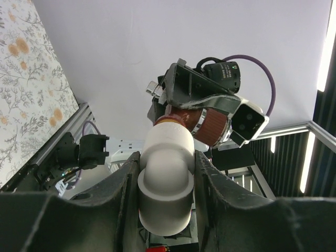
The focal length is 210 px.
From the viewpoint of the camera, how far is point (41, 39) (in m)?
0.609

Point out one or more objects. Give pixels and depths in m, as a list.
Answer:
- fitting [165, 170]: 0.101 m
- faucet [208, 124]: 0.210 m

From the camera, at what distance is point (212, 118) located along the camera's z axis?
212mm

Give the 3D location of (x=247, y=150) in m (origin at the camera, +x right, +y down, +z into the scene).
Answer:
(0.386, 0.124, 1.045)

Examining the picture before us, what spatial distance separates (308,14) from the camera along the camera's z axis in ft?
2.256

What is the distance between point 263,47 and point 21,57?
755 mm

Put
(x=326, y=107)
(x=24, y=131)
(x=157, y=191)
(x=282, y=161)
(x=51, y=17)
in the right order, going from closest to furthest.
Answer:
1. (x=157, y=191)
2. (x=24, y=131)
3. (x=51, y=17)
4. (x=326, y=107)
5. (x=282, y=161)

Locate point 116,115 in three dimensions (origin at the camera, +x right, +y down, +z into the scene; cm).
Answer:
(-23.4, -4.8, 86.9)

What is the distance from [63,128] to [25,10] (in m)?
0.342

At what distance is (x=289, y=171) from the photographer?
3652 mm

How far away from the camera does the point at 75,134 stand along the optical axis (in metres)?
0.697

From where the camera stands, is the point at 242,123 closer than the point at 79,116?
Yes

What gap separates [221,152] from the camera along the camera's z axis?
1058mm

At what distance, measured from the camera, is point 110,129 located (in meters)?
0.904

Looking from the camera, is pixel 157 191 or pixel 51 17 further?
pixel 51 17

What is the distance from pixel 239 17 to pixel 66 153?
0.694 meters

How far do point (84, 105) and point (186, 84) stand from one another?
68.1cm

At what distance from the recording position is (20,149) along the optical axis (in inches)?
18.17
